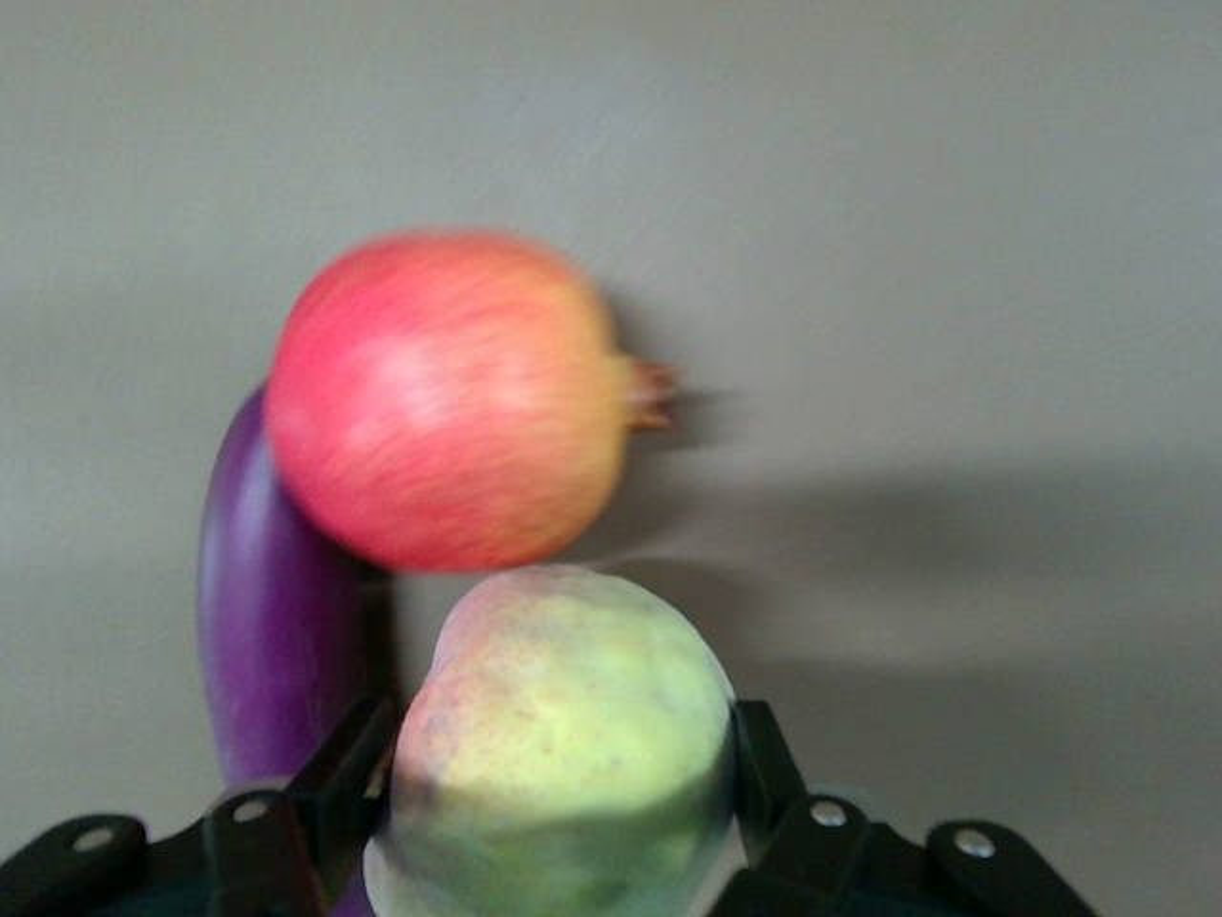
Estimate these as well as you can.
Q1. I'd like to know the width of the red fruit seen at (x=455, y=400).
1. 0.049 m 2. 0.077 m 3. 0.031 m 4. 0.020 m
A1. 2

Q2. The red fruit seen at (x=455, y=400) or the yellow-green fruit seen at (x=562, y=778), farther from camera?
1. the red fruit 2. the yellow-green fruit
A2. 1

